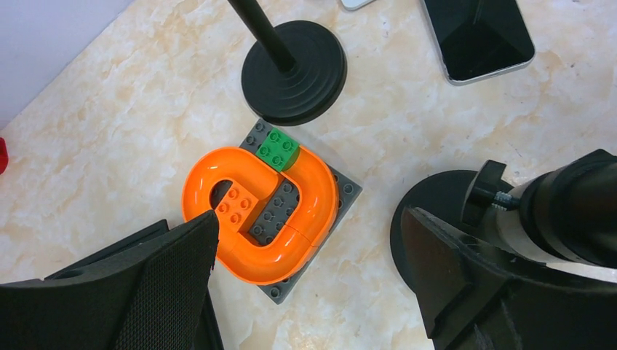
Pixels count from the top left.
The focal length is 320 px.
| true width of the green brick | 35 millimetres |
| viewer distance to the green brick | 285 millimetres |
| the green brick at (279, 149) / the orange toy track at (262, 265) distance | 103 millimetres |
